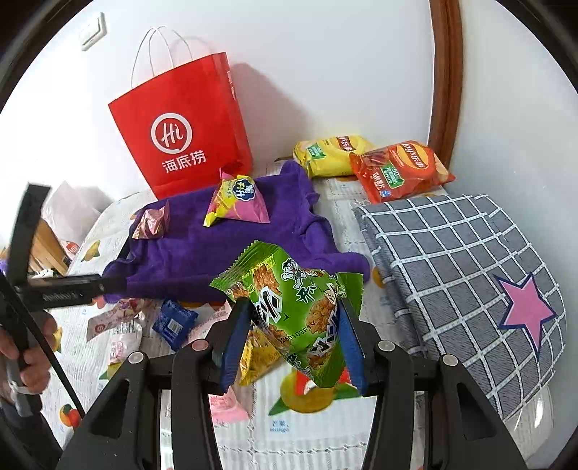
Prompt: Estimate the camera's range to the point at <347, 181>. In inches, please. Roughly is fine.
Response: Its depth is about 16 in.

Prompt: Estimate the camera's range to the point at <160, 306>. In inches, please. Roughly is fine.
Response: Its depth is about 10 in.

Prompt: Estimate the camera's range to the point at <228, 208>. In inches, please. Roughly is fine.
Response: Its depth is about 13 in.

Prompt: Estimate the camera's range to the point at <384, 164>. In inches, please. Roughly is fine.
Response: Its depth is about 13 in.

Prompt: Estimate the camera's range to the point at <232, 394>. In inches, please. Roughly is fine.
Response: Its depth is about 7 in.

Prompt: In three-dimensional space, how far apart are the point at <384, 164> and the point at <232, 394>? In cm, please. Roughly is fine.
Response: Roughly 38 cm.

